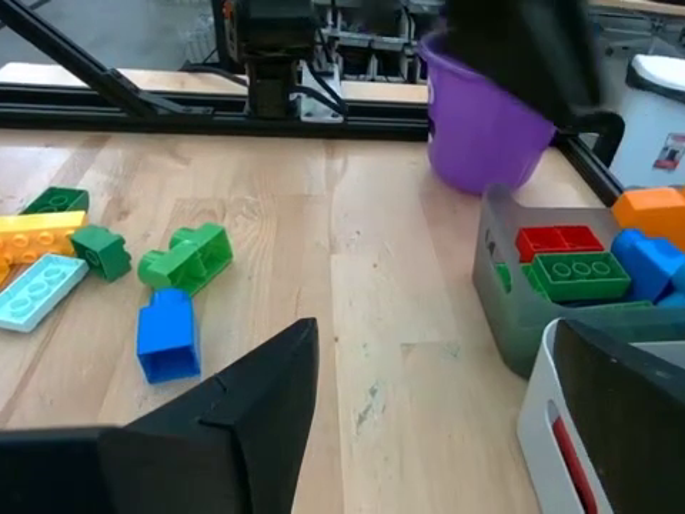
Laterally, the yellow brick at 27,236 lies away from the gripper tips by 27.5 centimeters to the left.
The Euclidean distance from the gripper fingertips to the green brick at 580,277 is 25.2 centimeters.
To be level with the yellow brick at 27,236, the gripper must still advance 21.9 centimeters.
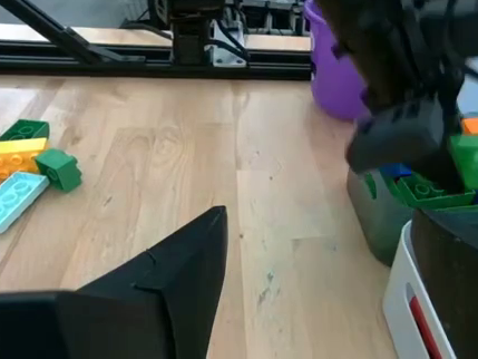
Laterally, the green brick at 57,164 lies away from the gripper tips by 22.5 centimeters to the left.
The Euclidean distance from the gripper fingertips to the blue brick at 0,209 is 32.7 centimeters.
To be level with the green brick at 57,164, the gripper must still advance 21.5 centimeters.
